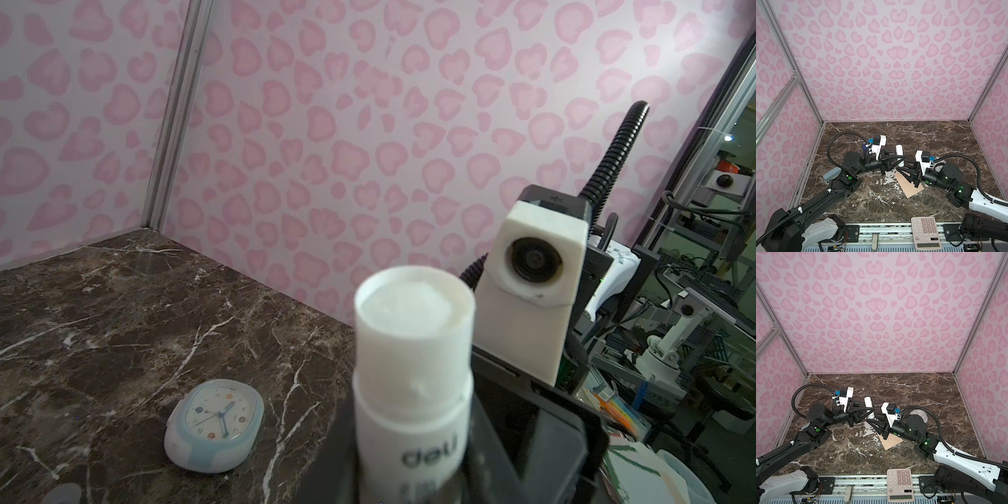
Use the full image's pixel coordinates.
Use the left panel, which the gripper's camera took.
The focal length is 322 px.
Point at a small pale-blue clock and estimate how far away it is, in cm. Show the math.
Pixel: (213, 423)
Edge pixels: (171, 413), (255, 439)
Apparent span = sqrt((255 - 171)^2 + (439 - 413)^2) = 88 px
Real span: about 9.9 cm
Distance from the camera = focal length * real span / apparent span = 322 * 9.9 / 88 = 36.2 cm
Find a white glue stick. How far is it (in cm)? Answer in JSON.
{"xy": [415, 351], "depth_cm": 5.6}
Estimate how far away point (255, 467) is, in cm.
39.3
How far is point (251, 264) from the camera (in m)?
0.78
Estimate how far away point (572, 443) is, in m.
0.12
